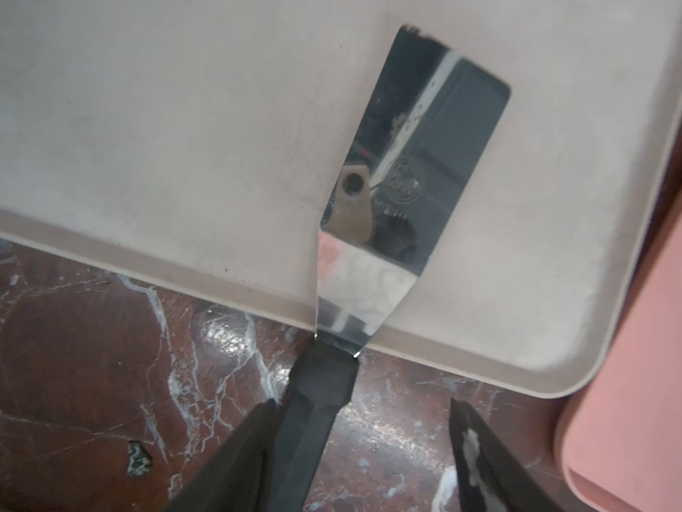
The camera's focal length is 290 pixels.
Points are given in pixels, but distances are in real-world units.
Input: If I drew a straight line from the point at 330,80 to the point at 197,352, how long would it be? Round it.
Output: approximately 15 centimeters
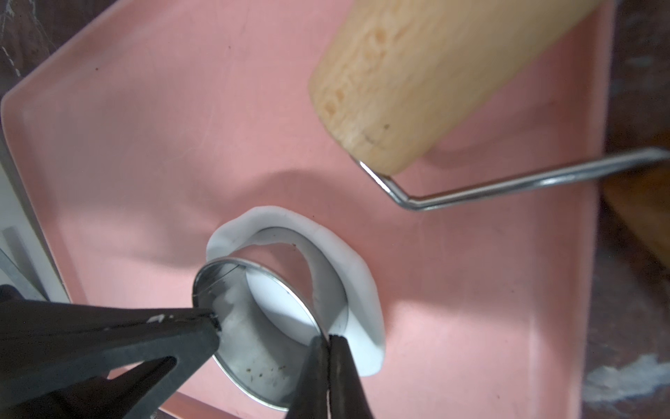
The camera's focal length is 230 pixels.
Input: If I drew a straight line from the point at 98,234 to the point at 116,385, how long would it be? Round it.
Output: approximately 15 centimeters
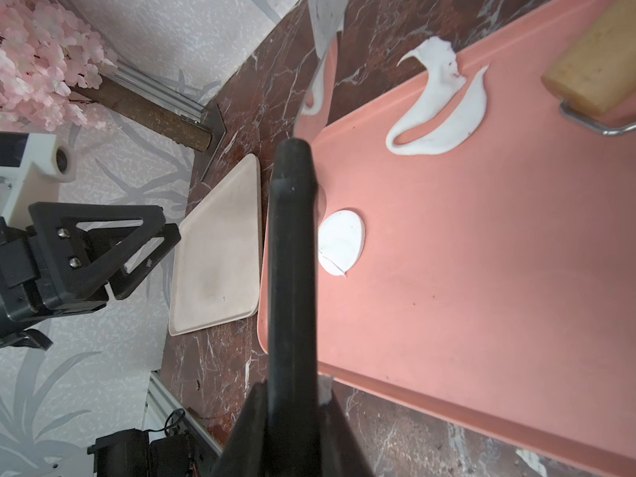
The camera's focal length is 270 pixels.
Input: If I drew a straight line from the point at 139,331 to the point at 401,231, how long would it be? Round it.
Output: approximately 72 centimeters
